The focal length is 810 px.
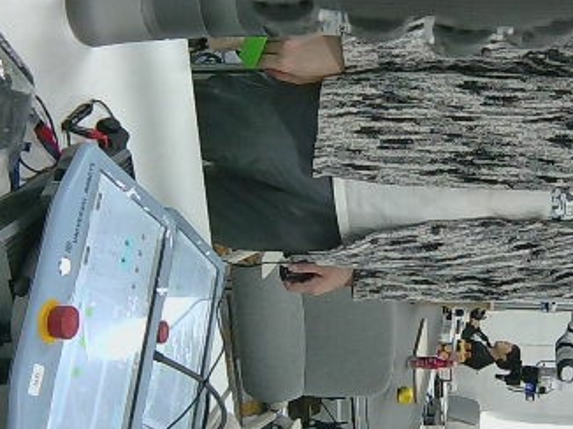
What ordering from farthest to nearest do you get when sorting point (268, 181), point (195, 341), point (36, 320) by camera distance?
point (268, 181) → point (195, 341) → point (36, 320)

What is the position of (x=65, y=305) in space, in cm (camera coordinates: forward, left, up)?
(75.9, 19.6, -8.1)

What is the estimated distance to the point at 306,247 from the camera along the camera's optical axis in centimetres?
136.2

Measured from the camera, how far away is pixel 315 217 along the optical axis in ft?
4.371

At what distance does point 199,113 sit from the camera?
1.350 m

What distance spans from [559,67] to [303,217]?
46.9 cm

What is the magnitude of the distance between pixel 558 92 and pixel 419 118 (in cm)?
20.8

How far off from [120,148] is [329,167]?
39.4 centimetres

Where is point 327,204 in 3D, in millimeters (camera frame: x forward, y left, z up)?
(1317, -67, 16)

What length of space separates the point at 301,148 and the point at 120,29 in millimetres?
427

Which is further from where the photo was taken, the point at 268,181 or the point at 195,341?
the point at 268,181

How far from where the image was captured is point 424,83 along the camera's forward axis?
119.7cm

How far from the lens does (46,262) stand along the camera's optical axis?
739mm

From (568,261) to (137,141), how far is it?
26.93 inches

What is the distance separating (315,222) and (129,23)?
0.524 meters

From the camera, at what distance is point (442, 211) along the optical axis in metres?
1.264

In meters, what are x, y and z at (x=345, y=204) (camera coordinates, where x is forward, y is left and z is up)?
(1.306, -0.095, 0.016)

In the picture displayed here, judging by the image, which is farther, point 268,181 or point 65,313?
point 268,181

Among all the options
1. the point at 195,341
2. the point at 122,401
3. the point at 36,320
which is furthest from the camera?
the point at 195,341

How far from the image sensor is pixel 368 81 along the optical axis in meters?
1.227

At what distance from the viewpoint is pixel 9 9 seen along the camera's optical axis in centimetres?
82.5

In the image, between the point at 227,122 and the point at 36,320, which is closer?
the point at 36,320

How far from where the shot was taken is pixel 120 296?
2.810 ft
